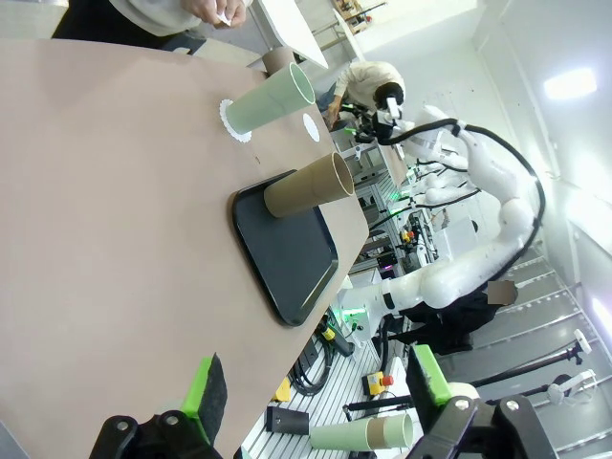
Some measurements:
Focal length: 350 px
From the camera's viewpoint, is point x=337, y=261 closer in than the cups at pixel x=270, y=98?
no
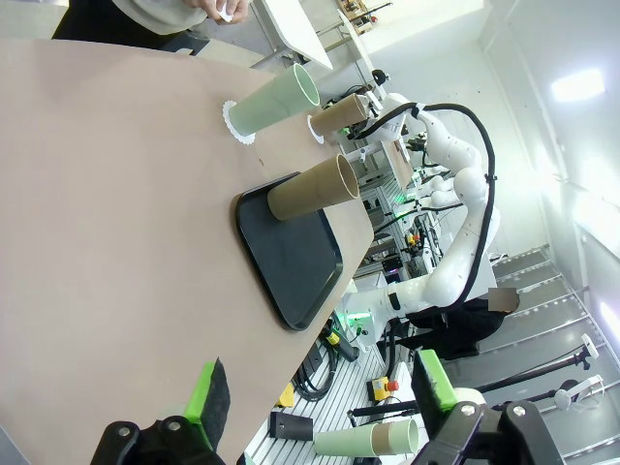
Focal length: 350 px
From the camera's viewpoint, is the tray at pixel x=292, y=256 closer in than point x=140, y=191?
no
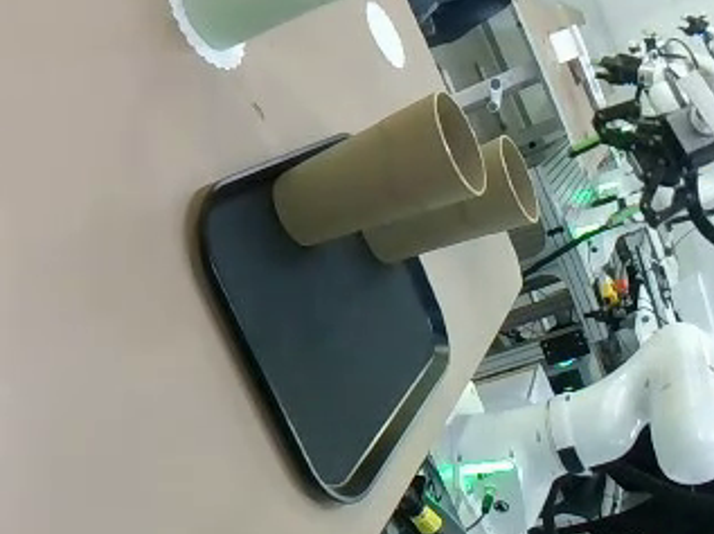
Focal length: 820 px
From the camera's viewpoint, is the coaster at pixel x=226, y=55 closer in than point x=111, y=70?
no
